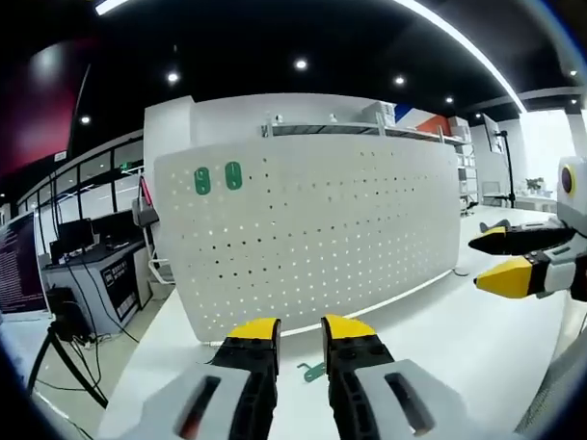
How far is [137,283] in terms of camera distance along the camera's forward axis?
1689mm

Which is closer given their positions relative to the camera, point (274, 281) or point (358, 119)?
point (274, 281)

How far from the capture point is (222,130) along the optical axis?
98.58 inches

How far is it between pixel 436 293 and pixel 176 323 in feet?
2.154

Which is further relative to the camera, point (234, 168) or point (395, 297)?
point (395, 297)

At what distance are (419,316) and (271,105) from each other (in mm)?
3007

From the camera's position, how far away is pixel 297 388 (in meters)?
0.223

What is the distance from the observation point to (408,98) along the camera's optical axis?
2951 millimetres

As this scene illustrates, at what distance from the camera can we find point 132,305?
156.5 cm

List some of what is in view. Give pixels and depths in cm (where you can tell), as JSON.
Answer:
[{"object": "single green hook", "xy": [313, 371], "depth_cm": 24.0}, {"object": "tripod", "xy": [66, 362]}, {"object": "white pegboard mounting plate", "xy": [311, 227], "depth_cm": 34.8}]

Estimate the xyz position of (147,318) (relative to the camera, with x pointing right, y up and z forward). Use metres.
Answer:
(-1.524, -1.015, 1.534)

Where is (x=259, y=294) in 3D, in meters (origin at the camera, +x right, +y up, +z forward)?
(-0.060, -0.131, 0.342)

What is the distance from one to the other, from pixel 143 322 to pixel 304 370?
211.1 centimetres

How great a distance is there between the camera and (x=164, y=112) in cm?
202.7

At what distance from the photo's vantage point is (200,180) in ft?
0.980

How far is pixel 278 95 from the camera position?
262.2 centimetres

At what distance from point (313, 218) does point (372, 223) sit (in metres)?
0.122
